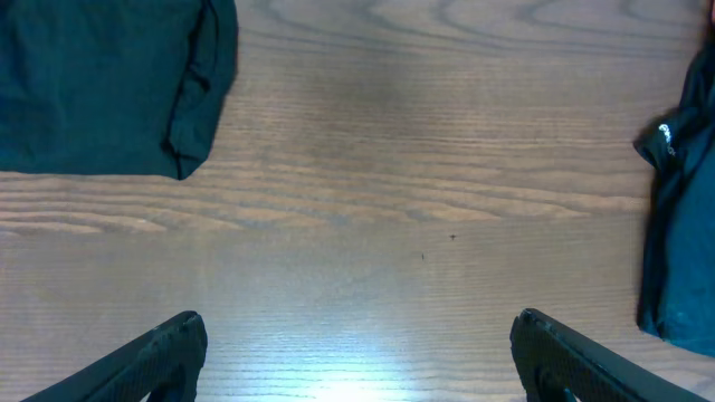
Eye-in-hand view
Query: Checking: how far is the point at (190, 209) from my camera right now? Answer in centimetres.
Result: Estimated at 36.1 centimetres.
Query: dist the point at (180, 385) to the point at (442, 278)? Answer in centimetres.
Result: Straight line: 31.8 centimetres.
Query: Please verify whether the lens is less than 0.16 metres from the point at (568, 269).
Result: no
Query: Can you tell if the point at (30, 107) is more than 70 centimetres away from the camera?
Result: no
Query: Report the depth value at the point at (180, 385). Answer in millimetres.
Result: 85 millimetres from the camera.
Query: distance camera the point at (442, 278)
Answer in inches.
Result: The depth is 14.7 inches.
